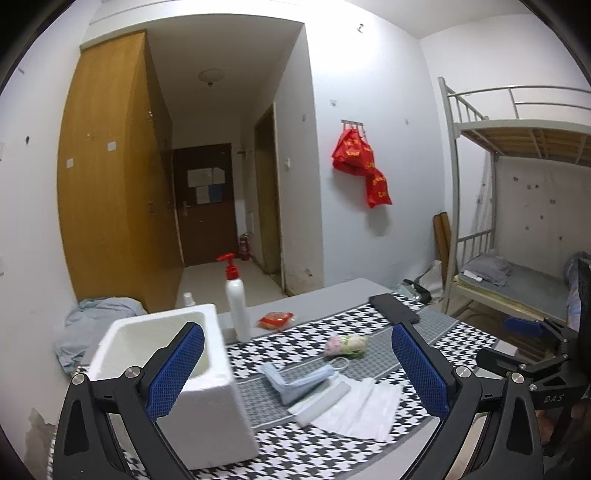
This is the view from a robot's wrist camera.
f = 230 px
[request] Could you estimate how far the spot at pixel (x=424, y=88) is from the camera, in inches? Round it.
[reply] ~66 inches
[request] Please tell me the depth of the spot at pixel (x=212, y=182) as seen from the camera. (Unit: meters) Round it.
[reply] ~3.55 meters
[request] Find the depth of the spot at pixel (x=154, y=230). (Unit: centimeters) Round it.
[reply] ~185 centimeters
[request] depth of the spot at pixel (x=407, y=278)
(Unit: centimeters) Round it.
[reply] ~204 centimeters
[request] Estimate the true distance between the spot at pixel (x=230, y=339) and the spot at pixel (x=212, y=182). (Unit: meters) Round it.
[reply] ~3.63 meters
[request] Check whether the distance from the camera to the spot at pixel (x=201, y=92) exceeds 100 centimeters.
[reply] yes
